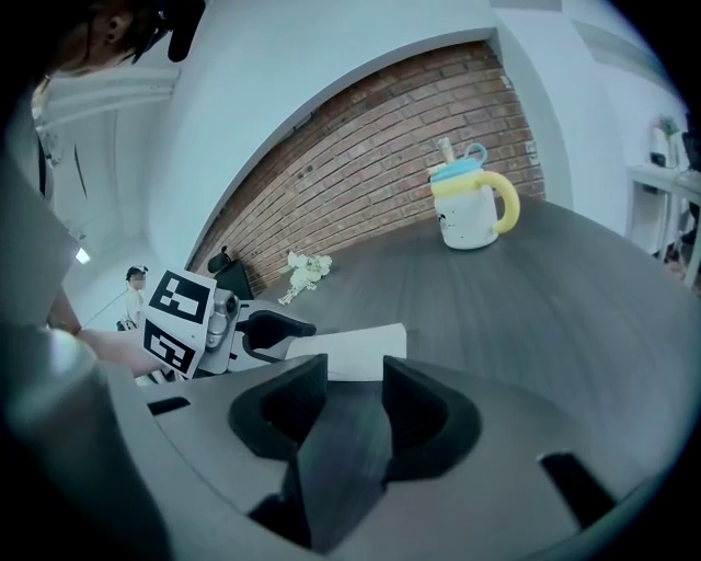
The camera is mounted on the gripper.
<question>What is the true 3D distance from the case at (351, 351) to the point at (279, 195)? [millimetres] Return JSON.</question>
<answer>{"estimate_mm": 1016}</answer>
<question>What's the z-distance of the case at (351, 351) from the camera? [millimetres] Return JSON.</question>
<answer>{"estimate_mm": 176}</answer>
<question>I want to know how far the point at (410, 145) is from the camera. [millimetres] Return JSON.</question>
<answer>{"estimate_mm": 567}</answer>
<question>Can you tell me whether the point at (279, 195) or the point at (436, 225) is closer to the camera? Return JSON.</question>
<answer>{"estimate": "point at (436, 225)"}</answer>
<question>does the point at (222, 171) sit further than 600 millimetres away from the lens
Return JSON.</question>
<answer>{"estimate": true}</answer>
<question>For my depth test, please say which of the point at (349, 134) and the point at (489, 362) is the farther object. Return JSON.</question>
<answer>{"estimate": "point at (349, 134)"}</answer>
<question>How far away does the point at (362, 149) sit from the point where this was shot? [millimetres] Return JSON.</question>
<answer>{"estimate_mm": 639}</answer>
